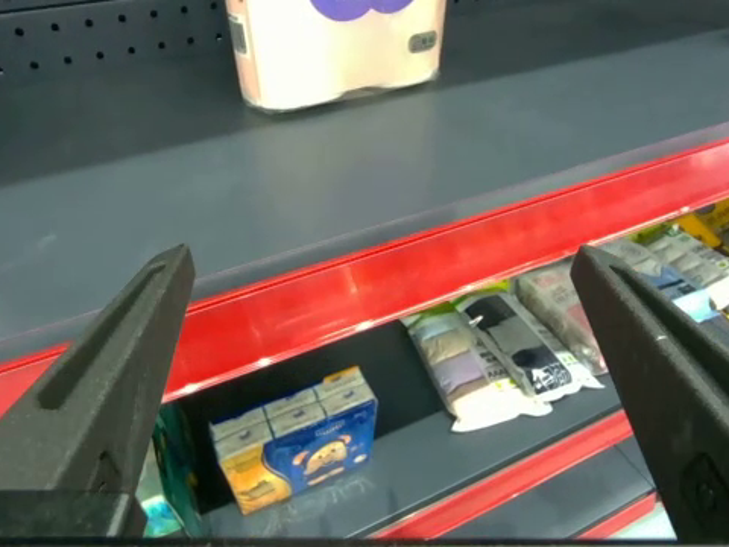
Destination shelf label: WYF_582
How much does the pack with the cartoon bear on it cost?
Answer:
Can't tell from the photo.
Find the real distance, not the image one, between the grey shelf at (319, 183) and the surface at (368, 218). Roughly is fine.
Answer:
Around 4 cm.
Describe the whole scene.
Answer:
Two dark gripper fingers reach in front of store-style shelves with red front edges. A pale pink package stands on the upper shelf, while the lower one holds a blue and yellow pack with a cartoon bear and several clear bags of folded, fabric-like items. More packaged goods are partly visible at the right edge.
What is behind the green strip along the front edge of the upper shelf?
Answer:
The strip along the front edge of the upper shelf is red, not green, and behind it is the grey shelf surface with a pale package on it.
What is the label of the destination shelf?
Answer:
The destination shelf label is WYF_582.
